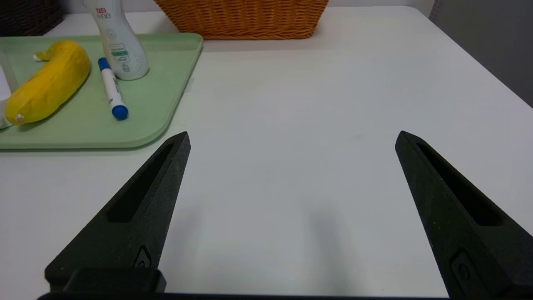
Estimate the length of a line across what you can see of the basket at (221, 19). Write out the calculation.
Actual size ≈ 23.4 cm
Opposite edges: (170, 19), (318, 19)
Apparent size = 318 − 170 = 148 px
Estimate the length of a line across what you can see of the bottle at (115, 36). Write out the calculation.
Actual size ≈ 4.0 cm
Opposite edges: (102, 43), (132, 29)
Apparent size = √((132 − 102)² + (43 − 29)²) = 33 px
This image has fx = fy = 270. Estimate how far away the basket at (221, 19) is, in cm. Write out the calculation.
Depth = focal length × actual size ÷ apparent size = 270 × 23.4 ÷ 148 = 42.7 cm
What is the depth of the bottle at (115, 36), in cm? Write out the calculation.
Depth = focal length × actual size ÷ apparent size = 270 × 4.0 ÷ 33 = 32.7 cm
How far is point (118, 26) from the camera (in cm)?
31.5
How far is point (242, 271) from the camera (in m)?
0.181
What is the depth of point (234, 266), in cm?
18.4
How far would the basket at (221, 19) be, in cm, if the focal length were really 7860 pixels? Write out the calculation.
Depth = focal length × actual size ÷ apparent size = 7860 × 23.4 ÷ 148 = 1242.7 cm
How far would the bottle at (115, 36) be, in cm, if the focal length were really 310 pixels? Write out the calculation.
Depth = focal length × actual size ÷ apparent size = 310 × 4.0 ÷ 33 = 37.6 cm
